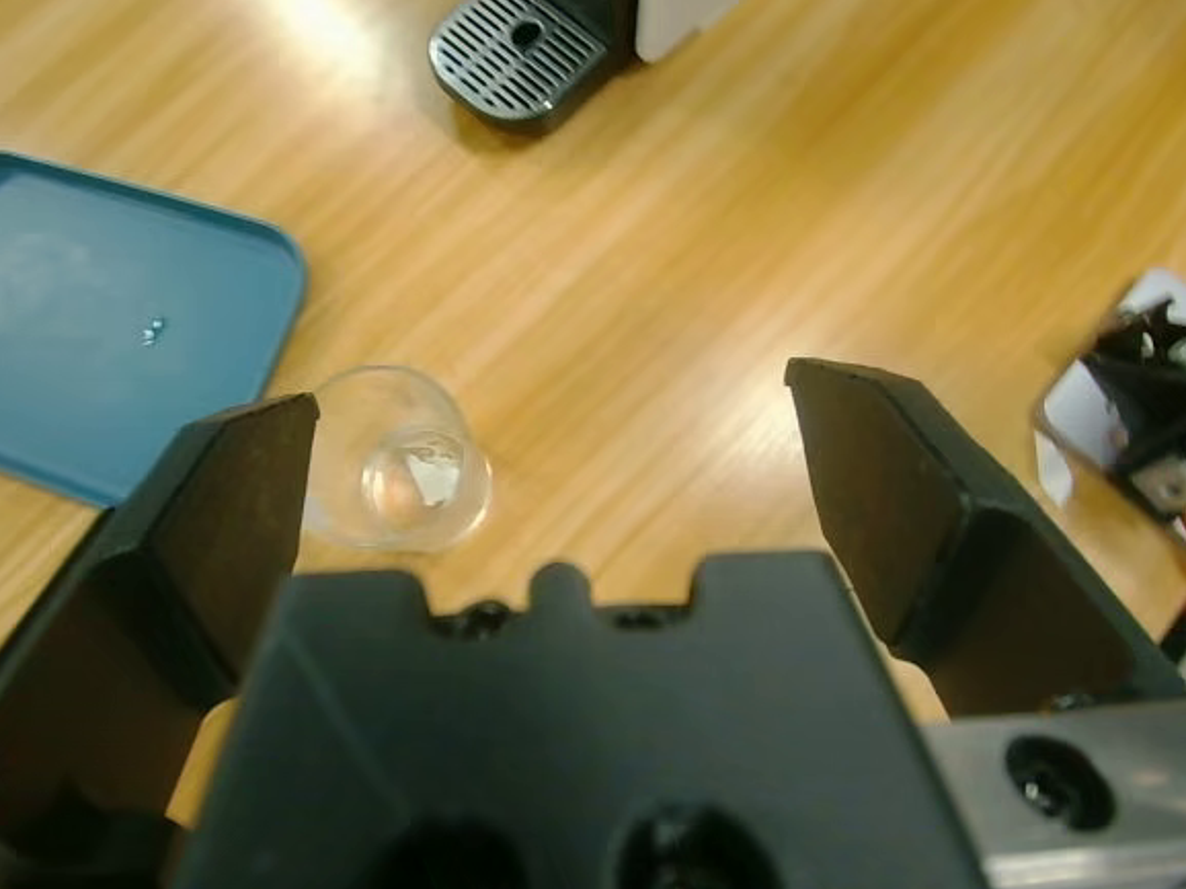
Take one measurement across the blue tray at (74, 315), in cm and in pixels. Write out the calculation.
Real span ≈ 17.1 cm
Edge pixels: (26, 477), (134, 186)
Span in pixels = √((134 − 26)² + (477 − 186)²) = 310 px
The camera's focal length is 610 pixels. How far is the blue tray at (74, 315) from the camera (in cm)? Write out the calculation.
Distance from the camera = focal length × real span / span in pixels = 610 × 17.1 / 310 = 33.6 cm
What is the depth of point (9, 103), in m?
0.37
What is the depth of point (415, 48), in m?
0.37
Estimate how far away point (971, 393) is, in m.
0.31
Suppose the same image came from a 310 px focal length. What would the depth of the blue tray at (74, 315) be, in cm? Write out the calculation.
Distance from the camera = focal length × real span / span in pixels = 310 × 17.1 / 310 = 17.1 cm
